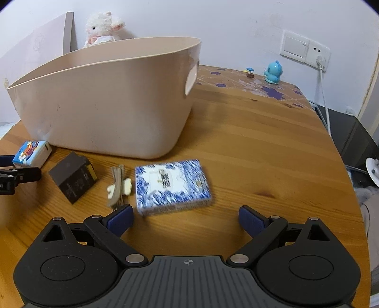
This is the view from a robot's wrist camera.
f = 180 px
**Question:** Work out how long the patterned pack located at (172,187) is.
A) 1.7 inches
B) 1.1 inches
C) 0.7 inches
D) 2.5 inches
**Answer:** D

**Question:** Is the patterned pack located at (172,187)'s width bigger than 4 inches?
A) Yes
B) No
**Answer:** B

